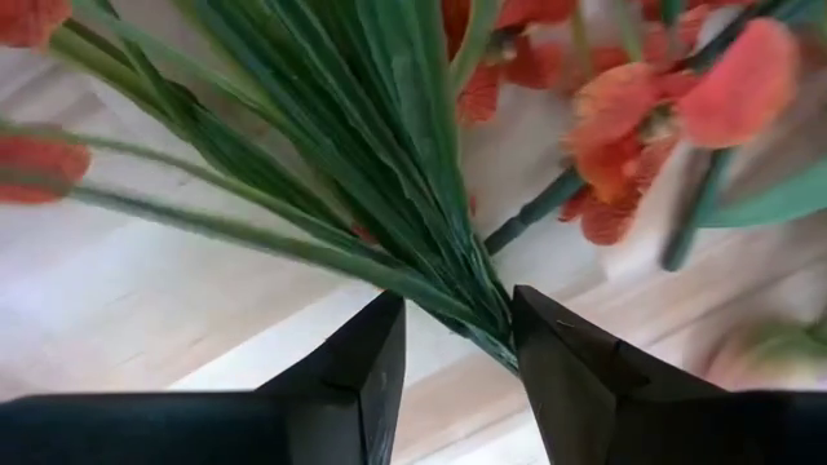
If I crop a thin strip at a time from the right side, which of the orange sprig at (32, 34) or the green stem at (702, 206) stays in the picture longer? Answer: The orange sprig.
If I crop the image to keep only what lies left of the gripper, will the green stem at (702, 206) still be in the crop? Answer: No.
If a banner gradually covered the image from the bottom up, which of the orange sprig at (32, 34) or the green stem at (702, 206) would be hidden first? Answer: The green stem.
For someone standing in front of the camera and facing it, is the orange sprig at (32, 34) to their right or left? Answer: Right.
